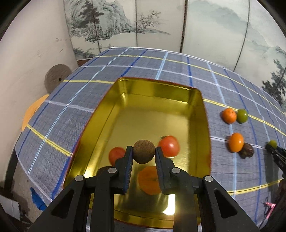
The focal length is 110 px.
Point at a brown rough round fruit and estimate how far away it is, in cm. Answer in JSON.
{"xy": [143, 151], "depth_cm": 10.9}
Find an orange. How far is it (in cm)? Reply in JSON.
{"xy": [149, 180], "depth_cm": 12.0}
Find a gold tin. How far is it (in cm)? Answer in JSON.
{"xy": [157, 85], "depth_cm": 22.0}
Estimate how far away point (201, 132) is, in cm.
16.4
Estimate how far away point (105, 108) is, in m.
0.196
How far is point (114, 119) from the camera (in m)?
0.214
